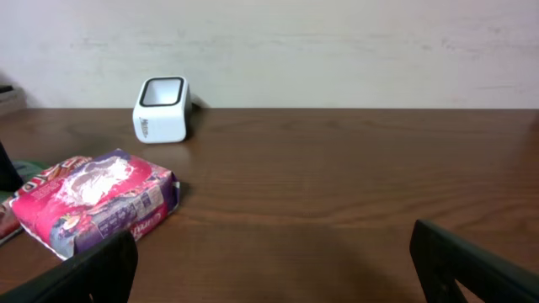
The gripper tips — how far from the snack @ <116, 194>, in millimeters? 245 millimeters.
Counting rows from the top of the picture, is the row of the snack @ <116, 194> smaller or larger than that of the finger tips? Smaller.
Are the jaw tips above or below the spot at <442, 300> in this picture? Above.
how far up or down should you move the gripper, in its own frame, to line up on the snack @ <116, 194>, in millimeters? Down: 89 millimeters.
